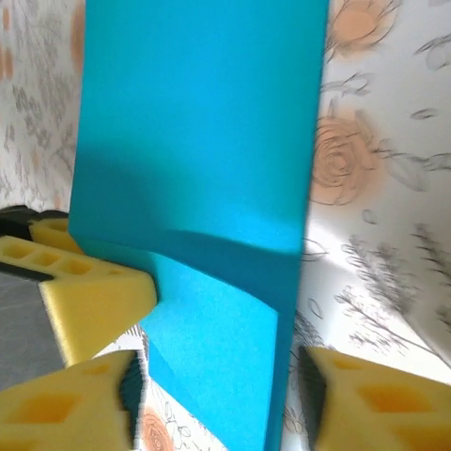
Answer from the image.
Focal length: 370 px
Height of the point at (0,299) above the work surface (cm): 7.9
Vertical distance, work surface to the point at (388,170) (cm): 0.0
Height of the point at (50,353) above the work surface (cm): 6.8
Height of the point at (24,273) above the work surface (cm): 7.2
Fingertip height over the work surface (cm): 4.5
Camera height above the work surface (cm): 10.1
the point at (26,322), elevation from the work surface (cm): 7.3
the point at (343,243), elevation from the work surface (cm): 0.0
